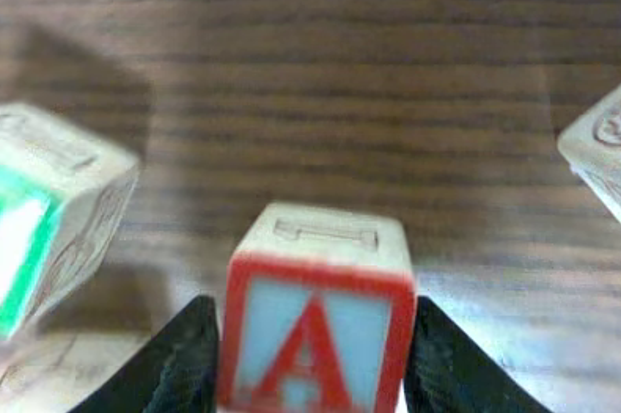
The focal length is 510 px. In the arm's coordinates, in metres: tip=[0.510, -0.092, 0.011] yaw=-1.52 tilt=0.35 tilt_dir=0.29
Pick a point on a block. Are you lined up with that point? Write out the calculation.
Block: at (321, 272)
Where the gripper would land: (300, 326)
Gap right in the image: about 0.005 m
Gap up in the image: about 0.017 m
Image right, in the arm's axes = (cos(yaw), sin(yaw)) = (cos(-1.52), sin(-1.52)) = (0.051, -0.999)
Image up, in the arm's axes = (-sin(yaw), cos(yaw)) = (0.999, 0.051)
Move = gap right * image right + gap up * image up = 0.005 * (0.051, -0.999) + 0.017 * (0.999, 0.051) = (0.017, -0.004) m
New position = tip + move = (0.510, -0.092) + (0.017, -0.004) = (0.527, -0.096) m
Length of the move = sqrt(0.017^2 + (-0.004)^2) = 0.017 m
Lined up (within 0.02 m)? 0.017 < 0.02, so yes
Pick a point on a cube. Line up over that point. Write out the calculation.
Cube: at (10, 190)
Where the gripper would land: (300, 326)
Gap right in the image: about -0.046 m
Gap up in the image: about 0.027 m
Image right, in the arm's axes = (cos(yaw), sin(yaw)) = (cos(-1.52), sin(-1.52)) = (0.051, -0.999)
Image up, in the arm's axes = (-sin(yaw), cos(yaw)) = (0.999, 0.051)
Move = gap right * image right + gap up * image up = -0.046 * (0.051, -0.999) + 0.027 * (0.999, 0.051) = (0.025, 0.047) m
New position = tip + move = (0.510, -0.092) + (0.025, 0.047) = (0.535, -0.045) m
Length of the move = sqrt(0.025^2 + 0.047^2) = 0.053 m
Already lined up (within 0.02 m)? 0.053 >= 0.02, so no
